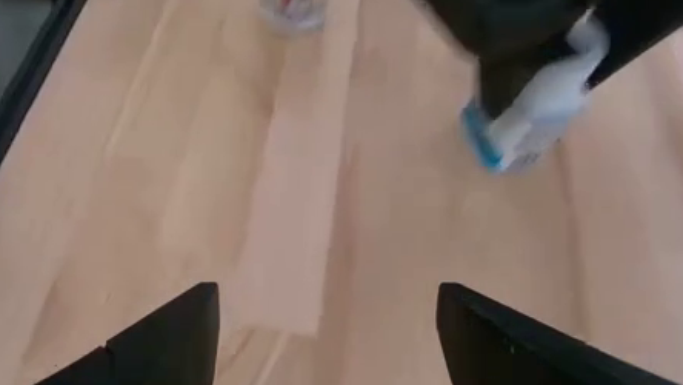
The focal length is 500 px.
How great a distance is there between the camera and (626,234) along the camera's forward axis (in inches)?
11.86

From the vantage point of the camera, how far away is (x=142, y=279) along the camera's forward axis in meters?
0.245

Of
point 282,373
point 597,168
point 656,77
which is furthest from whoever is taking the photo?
point 656,77

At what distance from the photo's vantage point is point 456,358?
0.321 feet

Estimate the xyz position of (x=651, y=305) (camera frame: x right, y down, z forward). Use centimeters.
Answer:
(16.3, 6.1, 27.9)

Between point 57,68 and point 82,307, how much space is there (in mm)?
169

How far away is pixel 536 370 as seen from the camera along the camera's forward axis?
74mm

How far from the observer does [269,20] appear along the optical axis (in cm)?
34.9

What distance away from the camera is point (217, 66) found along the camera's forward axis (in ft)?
1.079

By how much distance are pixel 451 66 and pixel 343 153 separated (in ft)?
0.357

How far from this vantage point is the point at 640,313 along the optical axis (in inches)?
10.85

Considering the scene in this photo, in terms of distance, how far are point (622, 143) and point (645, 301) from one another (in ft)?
0.352

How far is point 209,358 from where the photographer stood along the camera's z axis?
0.092 meters

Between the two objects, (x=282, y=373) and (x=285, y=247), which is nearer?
(x=282, y=373)

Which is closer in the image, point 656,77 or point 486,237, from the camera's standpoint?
point 486,237

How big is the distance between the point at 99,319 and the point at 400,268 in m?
0.157

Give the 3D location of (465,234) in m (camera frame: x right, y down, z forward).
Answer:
(0.068, 0.024, 0.286)

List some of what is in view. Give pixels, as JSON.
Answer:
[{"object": "blue band", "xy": [479, 136]}]
